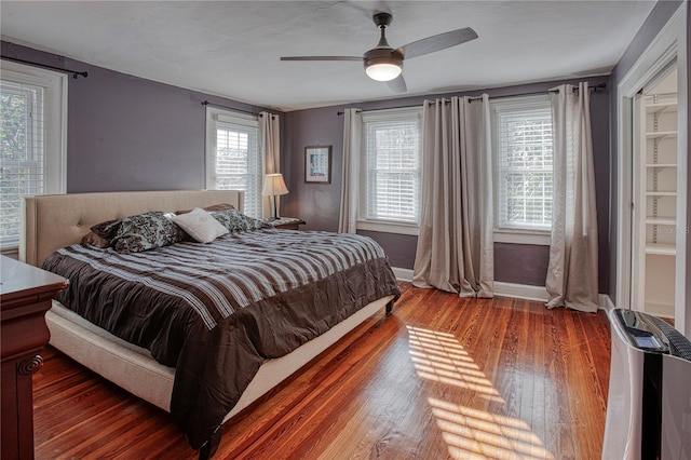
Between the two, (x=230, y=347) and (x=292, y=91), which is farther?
(x=292, y=91)

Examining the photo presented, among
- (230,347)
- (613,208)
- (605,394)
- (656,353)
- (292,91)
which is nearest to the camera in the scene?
(656,353)

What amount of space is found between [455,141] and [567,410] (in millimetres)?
3016

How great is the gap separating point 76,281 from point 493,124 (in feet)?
13.6

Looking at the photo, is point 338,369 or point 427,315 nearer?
point 338,369

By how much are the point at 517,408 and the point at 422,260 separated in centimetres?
265

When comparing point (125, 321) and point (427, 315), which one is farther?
point (427, 315)

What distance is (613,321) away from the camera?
1.39 meters

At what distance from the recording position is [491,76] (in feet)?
12.9

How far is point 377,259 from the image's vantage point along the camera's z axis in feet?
11.5

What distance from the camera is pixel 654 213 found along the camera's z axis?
3820 mm

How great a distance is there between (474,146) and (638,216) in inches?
68.1

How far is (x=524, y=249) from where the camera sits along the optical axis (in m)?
4.31

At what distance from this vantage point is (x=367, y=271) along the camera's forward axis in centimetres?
329

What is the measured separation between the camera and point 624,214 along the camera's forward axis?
130 inches

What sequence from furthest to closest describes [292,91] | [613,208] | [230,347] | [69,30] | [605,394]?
[292,91]
[613,208]
[69,30]
[605,394]
[230,347]

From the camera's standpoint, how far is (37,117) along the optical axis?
3.23 m

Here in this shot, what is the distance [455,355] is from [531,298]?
191 centimetres

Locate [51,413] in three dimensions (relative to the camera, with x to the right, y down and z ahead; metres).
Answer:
(-1.58, 0.98, 2.08)

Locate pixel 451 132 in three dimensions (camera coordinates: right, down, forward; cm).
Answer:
(122, -112, 444)

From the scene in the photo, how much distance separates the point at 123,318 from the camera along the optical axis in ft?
6.84

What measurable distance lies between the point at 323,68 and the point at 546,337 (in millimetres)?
3148

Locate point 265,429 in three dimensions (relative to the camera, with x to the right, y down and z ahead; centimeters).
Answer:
(-41, 102, 198)
